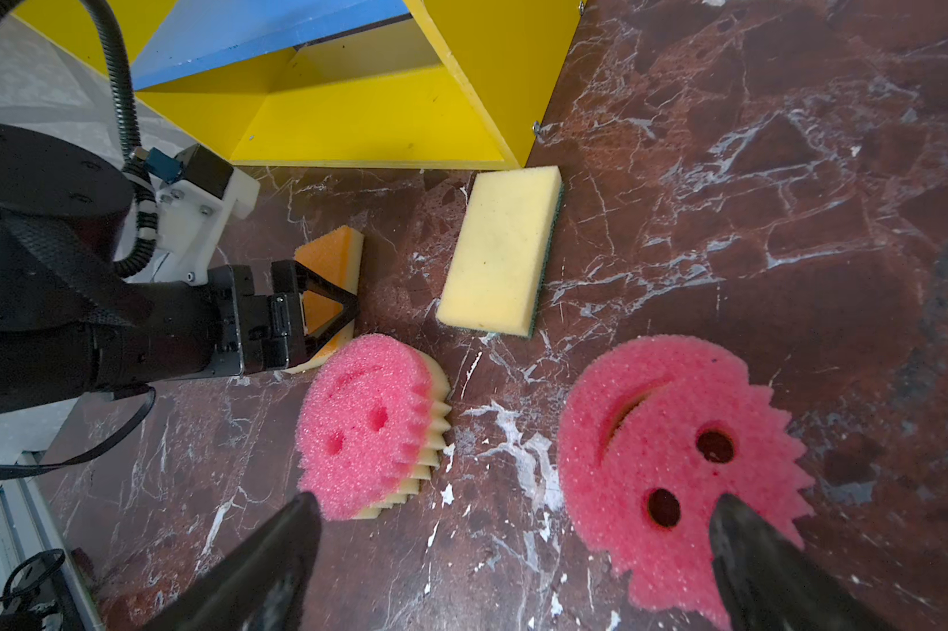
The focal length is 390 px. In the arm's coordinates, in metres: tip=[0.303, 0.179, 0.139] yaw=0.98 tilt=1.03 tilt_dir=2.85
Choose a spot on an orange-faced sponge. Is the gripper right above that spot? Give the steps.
Orange-faced sponge: at (330, 251)
Where the gripper would land: (602, 510)
Gap right in the image ≈ -0.229 m
Gap up in the image ≈ 0.197 m
Image right, in the arm's axes = (cos(yaw), sin(yaw)) = (cos(0.98), sin(0.98)) = (0.557, 0.830)
Image up, in the arm's axes = (-sin(yaw), cos(yaw)) = (-0.830, 0.557)
Move = gap right × image right + gap up × image up = -0.229 × (0.557, 0.830) + 0.197 × (-0.830, 0.557) = (-0.291, -0.080) m
Target = tip + move = (0.303, 0.179) + (-0.291, -0.080) = (0.012, 0.099) m
Length of the move = √((-0.291)² + (-0.080)²) = 0.302 m
Lined up (within 0.02 m)? 0.302 ≥ 0.02, so no
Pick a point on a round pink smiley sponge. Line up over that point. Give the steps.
Round pink smiley sponge: at (366, 424)
Where the gripper would land: (602, 510)
Gap right in the image ≈ -0.143 m
Gap up in the image ≈ 0.046 m
Image right, in the arm's axes = (cos(yaw), sin(yaw)) = (cos(0.98), sin(0.98)) = (0.557, 0.830)
Image up, in the arm's axes = (-sin(yaw), cos(yaw)) = (-0.830, 0.557)
Move = gap right × image right + gap up × image up = -0.143 × (0.557, 0.830) + 0.046 × (-0.830, 0.557) = (-0.118, -0.093) m
Target = tip + move = (0.303, 0.179) + (-0.118, -0.093) = (0.185, 0.086) m
Length of the move = √((-0.118)² + (-0.093)²) = 0.150 m
Lined up to begin with (within 0.02 m)? 0.150 ≥ 0.02, so no
